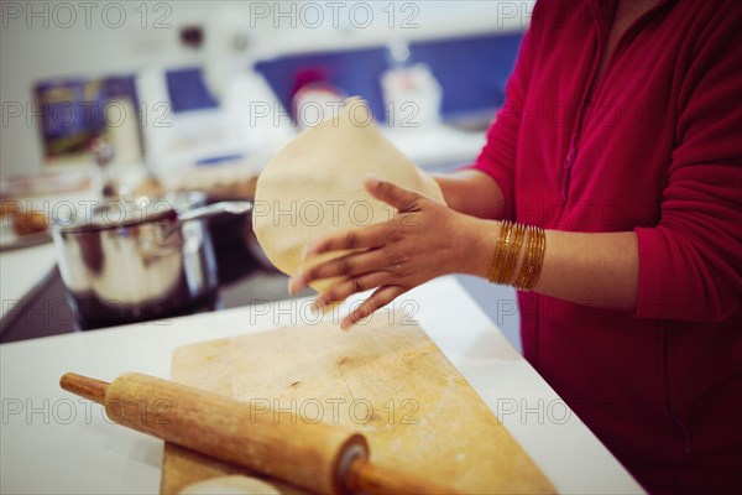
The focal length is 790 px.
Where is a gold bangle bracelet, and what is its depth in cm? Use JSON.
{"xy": [513, 255], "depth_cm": 73.8}
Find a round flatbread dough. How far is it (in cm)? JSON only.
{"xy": [329, 187], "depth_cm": 75.4}
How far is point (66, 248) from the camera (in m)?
0.890
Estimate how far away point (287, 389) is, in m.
0.749
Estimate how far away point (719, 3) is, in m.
0.688
